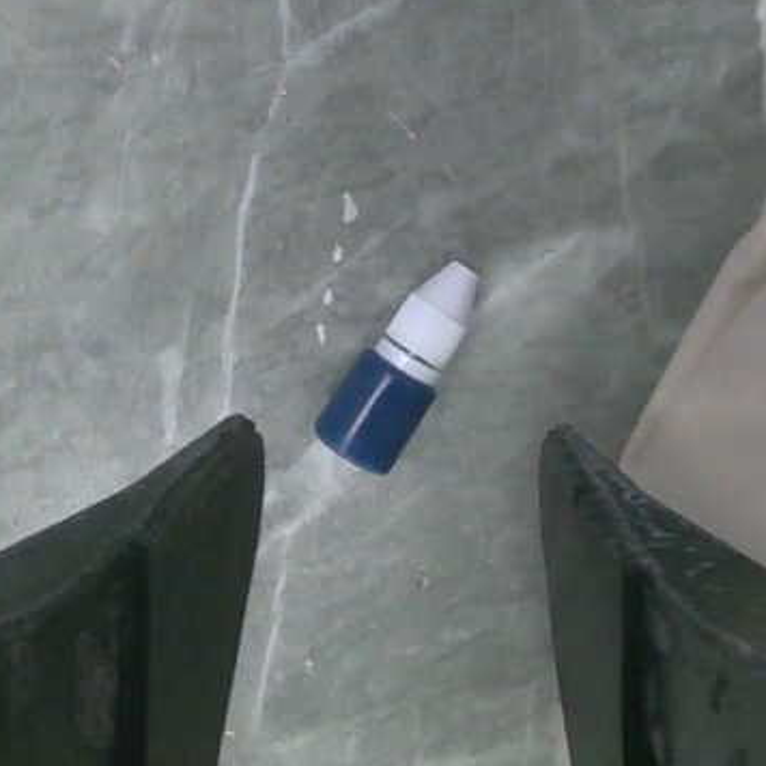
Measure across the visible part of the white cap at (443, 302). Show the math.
Real size ≈ 2.4 cm
Edge pixels: (411, 353), (467, 267)
Size in pixels = √((467 − 411)² + (353 − 267)²) = 103 px
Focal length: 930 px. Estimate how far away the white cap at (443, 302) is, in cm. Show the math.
Distance from the camera = focal length × real size / size in pixels = 930 × 2.4 / 103 = 21.7 cm
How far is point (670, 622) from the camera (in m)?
0.071
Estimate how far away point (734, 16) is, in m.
0.212
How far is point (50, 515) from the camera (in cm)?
22.7
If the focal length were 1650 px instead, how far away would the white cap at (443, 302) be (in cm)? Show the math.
Distance from the camera = focal length × real size / size in pixels = 1650 × 2.4 / 103 = 38.4 cm
